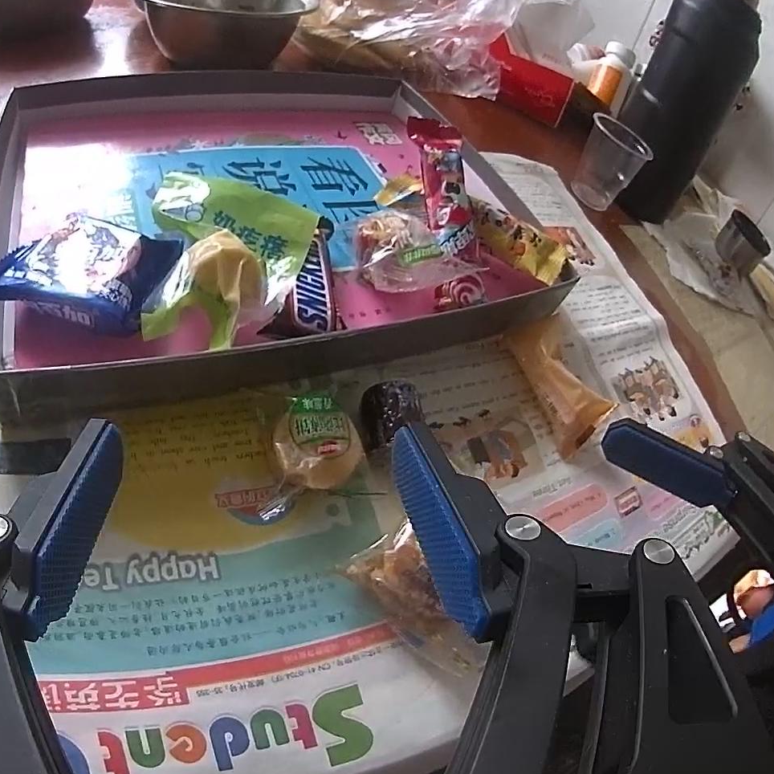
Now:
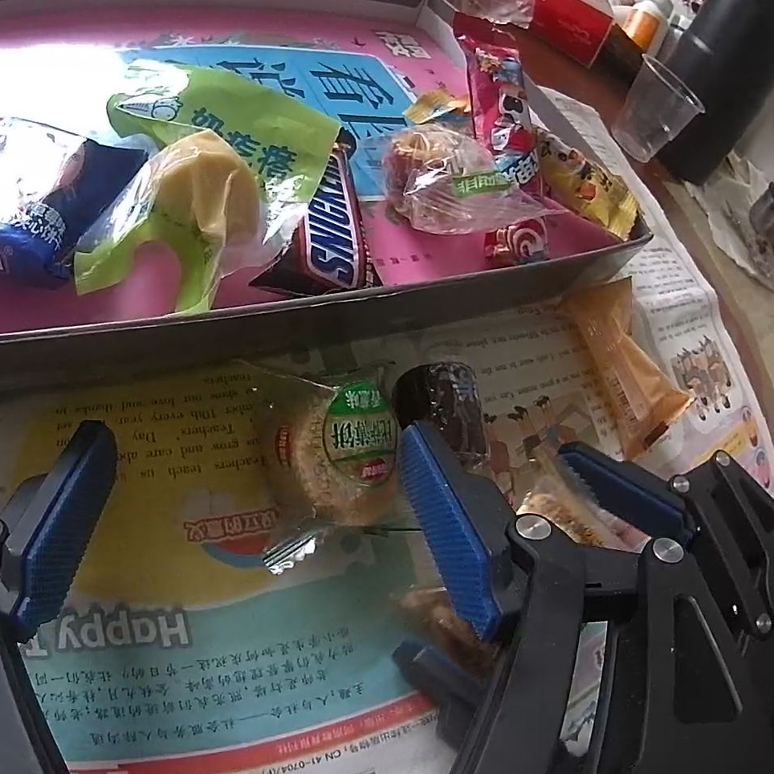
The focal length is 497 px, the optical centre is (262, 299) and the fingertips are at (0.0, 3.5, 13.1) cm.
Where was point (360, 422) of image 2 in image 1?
[317, 418]
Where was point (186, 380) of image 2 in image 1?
[216, 401]
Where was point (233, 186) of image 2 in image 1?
[243, 269]
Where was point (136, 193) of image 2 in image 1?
[180, 274]
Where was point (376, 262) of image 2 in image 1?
[346, 315]
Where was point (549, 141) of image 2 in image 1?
[488, 212]
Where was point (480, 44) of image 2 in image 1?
[428, 141]
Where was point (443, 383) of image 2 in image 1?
[391, 394]
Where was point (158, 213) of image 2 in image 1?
[195, 288]
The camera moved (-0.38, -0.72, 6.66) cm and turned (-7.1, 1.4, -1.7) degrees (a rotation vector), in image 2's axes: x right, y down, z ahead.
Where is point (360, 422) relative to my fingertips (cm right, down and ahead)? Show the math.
In image 1: (317, 418)
Lens distortion: small
Corrected for the turn = (317, 418) rotated by (7.1, -1.4, 1.7) degrees = (301, 356)
Parallax in y = 356 - 422 = -66 px
Pixels from centre = 356 - 299 = 57 px
Depth = (focal length * move down - pixels from centre * move ahead) / parallax = (497 * (-0.72) - 57 * 6.66) / (-66) = (-357.84 - 379.62) / (-66) = -737.46 / (-66) = 11.2 cm
Right of the camera: about 2.3 cm
Down from the camera: about 2.9 cm
Offset = (right, down, depth) - fingertips = (2.3, 2.9, 11.2) - (0.0, 3.5, 13.1) = (2.3, -0.6, -1.9) cm
Is that point where the fingertips would close? maybe
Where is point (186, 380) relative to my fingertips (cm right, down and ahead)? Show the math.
In image 1: (216, 401)
Lens distortion: small
Corrected for the turn = (216, 401) rotated by (7.1, -1.4, 1.7) degrees = (203, 337)
Parallax in y = 337 - 380 = -43 px
Pixels from centre = 337 - 299 = 38 px
Depth = (focal length * move down - pixels from centre * move ahead) / parallax = (497 * (-0.72) - 38 * 6.66) / (-43) = (-357.84 - 253.08) / (-43) = -610.92 / (-43) = 14.2 cm
Right of the camera = (x - centre x) * depth / focal length = (186 - 262) * 14.2 / 497 = -2.2 cm
Down from the camera = (y - centre y) * depth / focal length = (380 - 299) * 14.2 / 497 = 2.3 cm
Offset = (right, down, depth) - fingertips = (-2.2, 2.3, 14.2) - (0.0, 3.5, 13.1) = (-2.2, -1.2, 1.1) cm
Is that point where the fingertips would close? maybe
